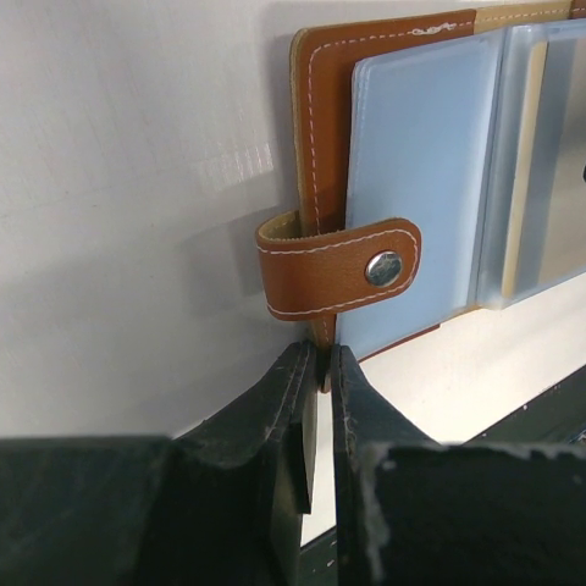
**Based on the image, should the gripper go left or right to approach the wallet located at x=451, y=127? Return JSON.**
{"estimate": "right"}

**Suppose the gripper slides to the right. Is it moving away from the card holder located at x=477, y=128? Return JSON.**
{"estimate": false}

